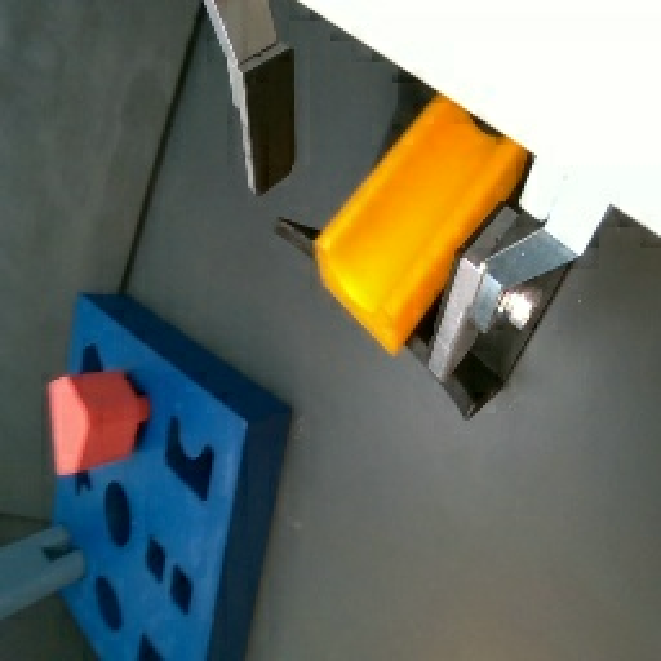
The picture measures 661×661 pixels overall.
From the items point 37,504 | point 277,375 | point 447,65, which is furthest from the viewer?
point 37,504

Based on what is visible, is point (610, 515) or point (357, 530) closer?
point (610, 515)

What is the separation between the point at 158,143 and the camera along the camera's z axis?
14.63 inches

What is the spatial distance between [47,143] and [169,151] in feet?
0.338

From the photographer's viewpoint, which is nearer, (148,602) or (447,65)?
(447,65)

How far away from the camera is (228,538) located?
0.276m

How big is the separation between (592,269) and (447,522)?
0.430ft

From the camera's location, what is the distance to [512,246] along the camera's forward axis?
100mm

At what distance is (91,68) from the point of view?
0.342 m

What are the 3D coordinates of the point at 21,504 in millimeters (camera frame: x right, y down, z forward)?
(-358, 153, 477)

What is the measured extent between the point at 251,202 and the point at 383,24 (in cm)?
25.4

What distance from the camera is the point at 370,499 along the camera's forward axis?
0.269 m

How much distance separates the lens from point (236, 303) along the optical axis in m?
0.334

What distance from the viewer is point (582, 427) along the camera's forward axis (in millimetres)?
203

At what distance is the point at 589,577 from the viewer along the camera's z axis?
202 mm

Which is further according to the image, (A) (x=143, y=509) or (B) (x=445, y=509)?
(A) (x=143, y=509)

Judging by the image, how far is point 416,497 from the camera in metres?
0.252

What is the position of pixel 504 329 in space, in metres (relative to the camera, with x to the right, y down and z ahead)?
(0.098, -0.002, 0.216)

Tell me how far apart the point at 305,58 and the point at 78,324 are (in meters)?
0.273

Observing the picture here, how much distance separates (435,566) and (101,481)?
28.9 centimetres

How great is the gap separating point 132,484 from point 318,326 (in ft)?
0.615

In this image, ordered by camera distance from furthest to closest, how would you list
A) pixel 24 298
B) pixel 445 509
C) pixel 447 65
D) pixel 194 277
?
pixel 24 298 > pixel 194 277 > pixel 445 509 > pixel 447 65

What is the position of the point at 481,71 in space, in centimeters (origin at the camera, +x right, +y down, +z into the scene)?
(2.8, -3.4, 7.0)
